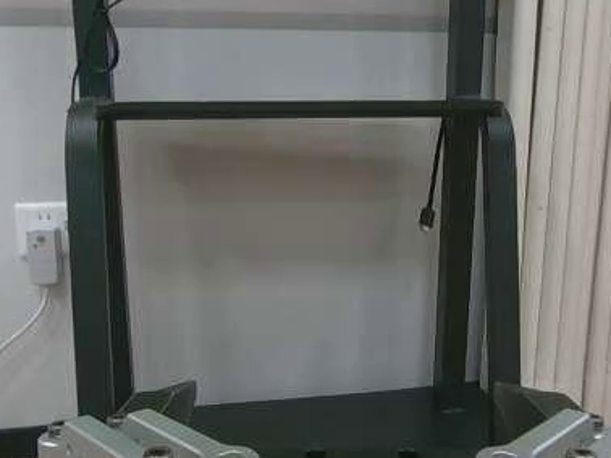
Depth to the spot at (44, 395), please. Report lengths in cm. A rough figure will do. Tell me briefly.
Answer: Depth: 103 cm.
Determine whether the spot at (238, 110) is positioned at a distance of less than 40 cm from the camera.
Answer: No
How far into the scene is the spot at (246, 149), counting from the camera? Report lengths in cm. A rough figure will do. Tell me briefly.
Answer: It's roughly 101 cm from the lens.
